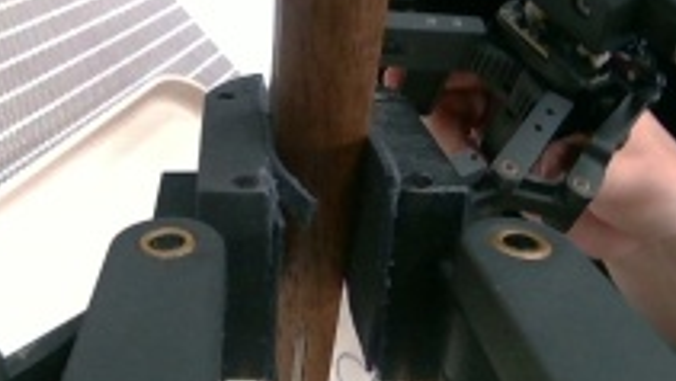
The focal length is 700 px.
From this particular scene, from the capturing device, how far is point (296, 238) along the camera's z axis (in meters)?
0.097

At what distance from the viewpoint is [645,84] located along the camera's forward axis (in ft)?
0.870

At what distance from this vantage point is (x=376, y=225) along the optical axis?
3.45 inches

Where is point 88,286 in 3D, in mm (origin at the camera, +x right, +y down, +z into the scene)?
(-93, 36, 252)

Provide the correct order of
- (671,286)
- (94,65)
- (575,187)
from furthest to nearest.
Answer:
1. (671,286)
2. (94,65)
3. (575,187)

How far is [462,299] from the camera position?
3.10 inches

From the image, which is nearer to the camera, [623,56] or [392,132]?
[392,132]

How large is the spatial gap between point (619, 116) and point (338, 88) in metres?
0.193

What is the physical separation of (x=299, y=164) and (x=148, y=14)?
1.012 ft

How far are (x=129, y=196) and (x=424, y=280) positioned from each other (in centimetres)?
22.8

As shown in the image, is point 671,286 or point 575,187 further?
point 671,286

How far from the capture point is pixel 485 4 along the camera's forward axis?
286mm

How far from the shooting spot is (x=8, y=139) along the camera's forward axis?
0.258m

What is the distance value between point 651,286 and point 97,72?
0.914 feet

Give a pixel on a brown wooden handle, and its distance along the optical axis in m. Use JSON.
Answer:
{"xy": [331, 113], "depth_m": 0.088}

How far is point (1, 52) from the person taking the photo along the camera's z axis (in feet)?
0.907

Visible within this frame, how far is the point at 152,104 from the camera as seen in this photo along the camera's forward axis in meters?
0.328

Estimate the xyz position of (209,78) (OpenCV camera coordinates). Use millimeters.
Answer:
(-73, -63, 383)
